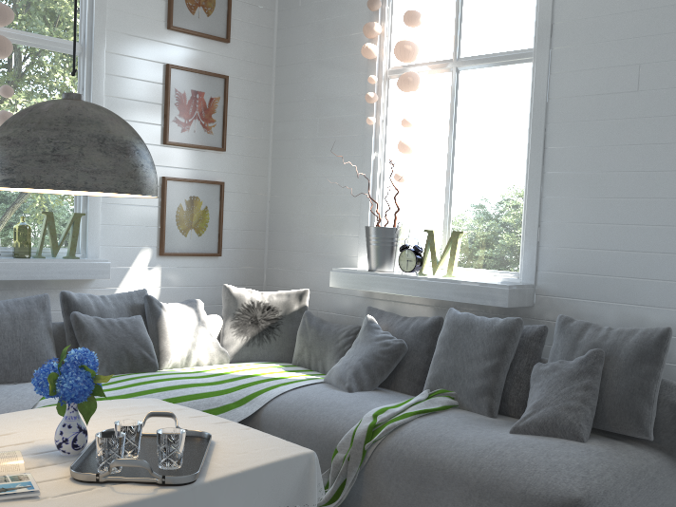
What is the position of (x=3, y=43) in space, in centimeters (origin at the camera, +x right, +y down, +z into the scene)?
(-203, -127, 510)

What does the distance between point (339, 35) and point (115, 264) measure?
2.37 metres

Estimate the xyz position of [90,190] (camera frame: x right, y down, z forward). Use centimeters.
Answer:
(-76, -19, 257)

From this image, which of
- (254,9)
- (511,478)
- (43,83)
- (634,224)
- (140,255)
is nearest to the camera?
(511,478)

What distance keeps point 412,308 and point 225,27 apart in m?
2.60

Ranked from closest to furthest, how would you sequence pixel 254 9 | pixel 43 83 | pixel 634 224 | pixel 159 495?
pixel 159 495
pixel 634 224
pixel 43 83
pixel 254 9

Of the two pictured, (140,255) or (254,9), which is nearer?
(140,255)

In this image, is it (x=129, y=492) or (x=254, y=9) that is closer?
(x=129, y=492)

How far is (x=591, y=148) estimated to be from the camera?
493 centimetres

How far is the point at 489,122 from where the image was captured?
5505 millimetres

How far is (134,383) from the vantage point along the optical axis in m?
4.88

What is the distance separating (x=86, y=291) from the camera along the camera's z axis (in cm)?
577

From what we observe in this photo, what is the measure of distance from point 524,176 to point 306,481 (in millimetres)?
2993

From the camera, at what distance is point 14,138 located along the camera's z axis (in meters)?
2.58

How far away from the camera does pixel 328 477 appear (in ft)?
14.0

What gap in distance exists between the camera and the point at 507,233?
17.7 ft

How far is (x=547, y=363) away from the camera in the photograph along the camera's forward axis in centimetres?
445

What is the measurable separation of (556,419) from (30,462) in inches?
98.5

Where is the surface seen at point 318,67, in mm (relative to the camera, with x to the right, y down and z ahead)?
(-151, -1425, 6516)

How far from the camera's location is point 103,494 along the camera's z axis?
2.42 m

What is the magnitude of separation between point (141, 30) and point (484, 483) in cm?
398

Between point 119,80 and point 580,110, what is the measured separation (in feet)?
10.1

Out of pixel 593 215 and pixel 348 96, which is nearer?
pixel 593 215
